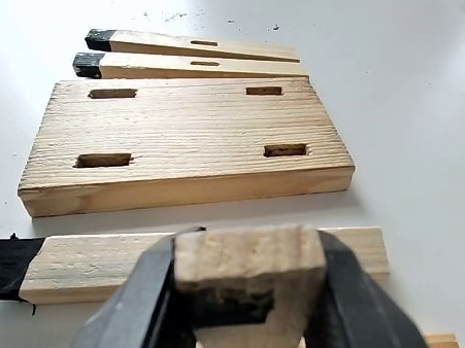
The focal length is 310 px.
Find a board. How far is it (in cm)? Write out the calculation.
Position in the image: (121, 144)
Opposite edges: (31, 151), (333, 126)
Apparent size = √((333 − 31)² + (151 − 126)²) = 303 px
True size ≈ 20.5 cm
Depth = focal length × true size / apparent size = 310 × 20.5 / 303 = 21.0 cm
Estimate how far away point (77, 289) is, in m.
0.151
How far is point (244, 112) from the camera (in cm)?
24.1
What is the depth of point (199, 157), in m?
0.205
